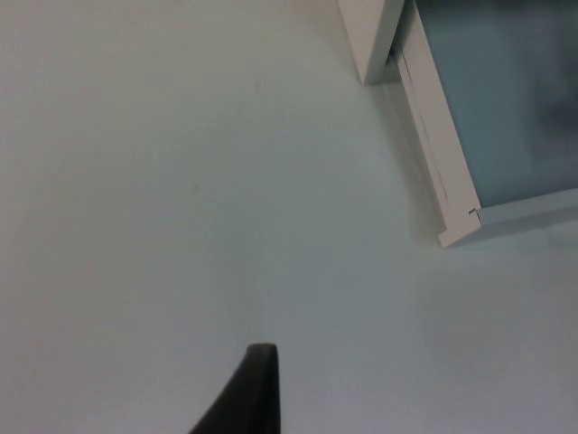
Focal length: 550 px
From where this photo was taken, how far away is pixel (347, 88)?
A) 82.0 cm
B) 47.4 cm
B)
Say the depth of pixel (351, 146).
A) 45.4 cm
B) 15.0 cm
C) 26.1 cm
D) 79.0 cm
A)
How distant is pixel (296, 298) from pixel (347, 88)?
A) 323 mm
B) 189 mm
B)
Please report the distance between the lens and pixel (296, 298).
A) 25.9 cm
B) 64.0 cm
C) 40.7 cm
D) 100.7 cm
C)
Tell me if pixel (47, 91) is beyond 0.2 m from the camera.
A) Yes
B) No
A)
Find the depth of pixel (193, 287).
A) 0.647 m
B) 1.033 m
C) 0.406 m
C)
